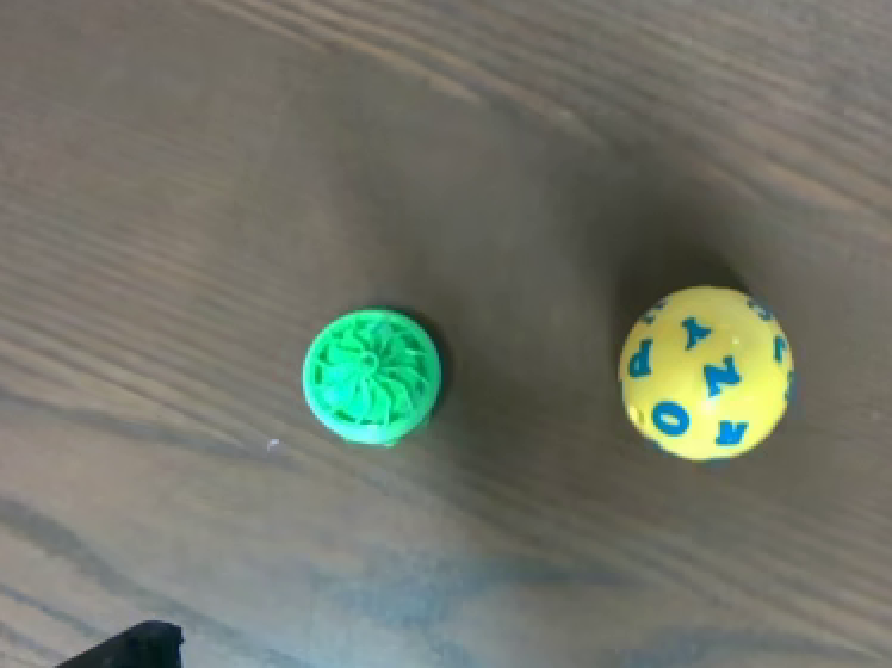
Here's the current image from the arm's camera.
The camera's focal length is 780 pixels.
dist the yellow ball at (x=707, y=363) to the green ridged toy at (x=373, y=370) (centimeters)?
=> About 12.2cm.
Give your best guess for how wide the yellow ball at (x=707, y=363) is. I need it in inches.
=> About 2.4in.
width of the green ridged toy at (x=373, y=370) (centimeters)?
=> About 5.1cm.
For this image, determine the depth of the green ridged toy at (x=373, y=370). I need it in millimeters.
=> About 290mm.
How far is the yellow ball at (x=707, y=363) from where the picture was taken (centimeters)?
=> About 26.6cm.
